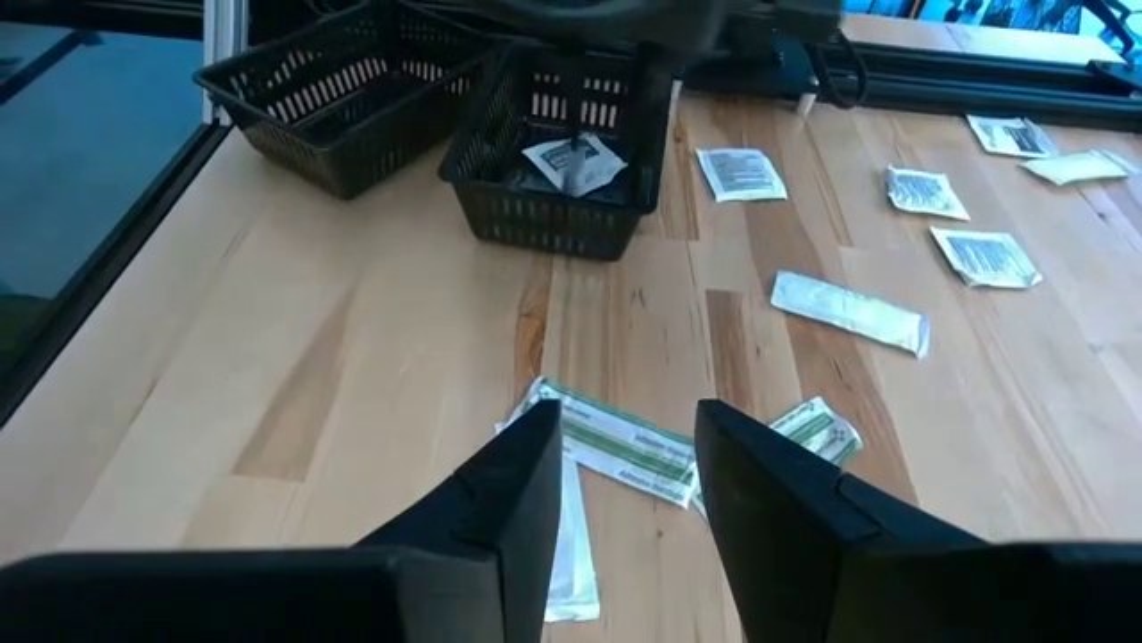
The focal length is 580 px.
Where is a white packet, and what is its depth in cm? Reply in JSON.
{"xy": [807, 297], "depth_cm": 33.2}
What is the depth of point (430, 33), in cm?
42.7
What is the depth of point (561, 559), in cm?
23.2
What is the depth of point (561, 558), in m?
0.232
